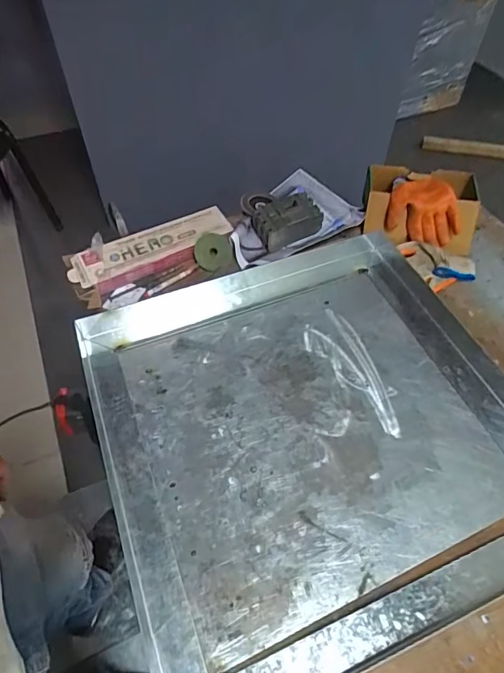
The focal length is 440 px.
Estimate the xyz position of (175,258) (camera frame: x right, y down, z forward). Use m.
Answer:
(-0.159, -0.162, 0.926)

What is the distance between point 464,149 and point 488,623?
2465mm

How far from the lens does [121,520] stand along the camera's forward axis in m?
0.617

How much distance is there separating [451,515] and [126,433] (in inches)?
19.45

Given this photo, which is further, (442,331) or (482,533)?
(442,331)

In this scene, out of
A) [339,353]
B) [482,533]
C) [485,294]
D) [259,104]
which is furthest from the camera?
[259,104]

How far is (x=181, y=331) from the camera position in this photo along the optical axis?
860 mm

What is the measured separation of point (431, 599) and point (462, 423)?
0.267 meters

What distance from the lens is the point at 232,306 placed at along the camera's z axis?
2.878ft

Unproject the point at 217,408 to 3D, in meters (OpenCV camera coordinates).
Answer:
(-0.056, 0.119, 0.731)

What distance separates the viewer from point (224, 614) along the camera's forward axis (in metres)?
0.557

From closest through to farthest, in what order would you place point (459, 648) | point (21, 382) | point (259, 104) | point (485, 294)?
point (459, 648) < point (485, 294) < point (259, 104) < point (21, 382)

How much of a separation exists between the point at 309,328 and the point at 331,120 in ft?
3.761

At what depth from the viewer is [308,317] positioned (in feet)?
2.762

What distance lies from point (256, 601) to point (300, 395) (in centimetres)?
30.6

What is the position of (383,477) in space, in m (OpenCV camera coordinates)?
(0.195, 0.210, 0.661)

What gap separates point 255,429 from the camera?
2.315ft

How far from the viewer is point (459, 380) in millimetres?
748

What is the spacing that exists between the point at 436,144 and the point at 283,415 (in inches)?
91.61

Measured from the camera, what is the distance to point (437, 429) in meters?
0.704

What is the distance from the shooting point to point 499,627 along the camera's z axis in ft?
1.807

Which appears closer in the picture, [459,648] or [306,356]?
[459,648]

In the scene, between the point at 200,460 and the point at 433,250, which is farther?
the point at 433,250
